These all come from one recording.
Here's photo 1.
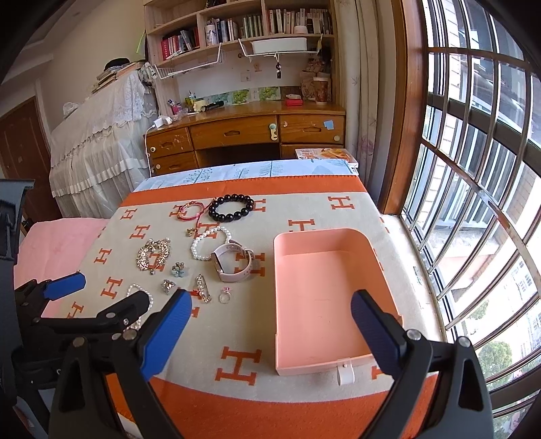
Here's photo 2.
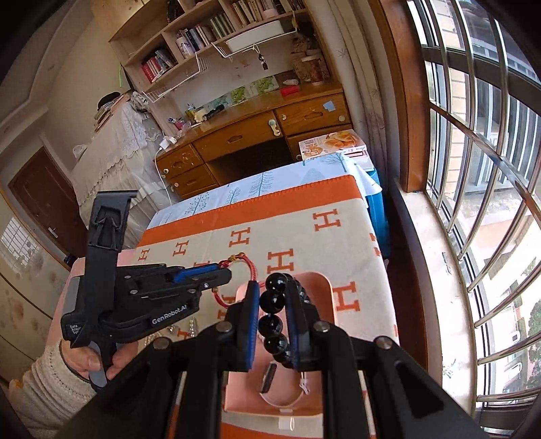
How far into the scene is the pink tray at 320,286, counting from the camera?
0.263 m.
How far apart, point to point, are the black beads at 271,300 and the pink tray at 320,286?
0.156 m.
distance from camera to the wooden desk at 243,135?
0.973 m.
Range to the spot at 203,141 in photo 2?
1.023 m.
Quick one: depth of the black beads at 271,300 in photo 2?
0.124 m.
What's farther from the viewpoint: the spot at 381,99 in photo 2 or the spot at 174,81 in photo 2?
The spot at 174,81 in photo 2.
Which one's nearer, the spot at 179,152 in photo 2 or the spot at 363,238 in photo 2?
The spot at 363,238 in photo 2.
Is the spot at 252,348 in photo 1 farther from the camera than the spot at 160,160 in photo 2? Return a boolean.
False
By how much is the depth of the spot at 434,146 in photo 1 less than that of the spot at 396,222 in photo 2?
0.425 m.
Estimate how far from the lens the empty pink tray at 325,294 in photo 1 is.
0.256 m.
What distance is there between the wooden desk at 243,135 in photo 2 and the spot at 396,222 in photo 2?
0.912 m.
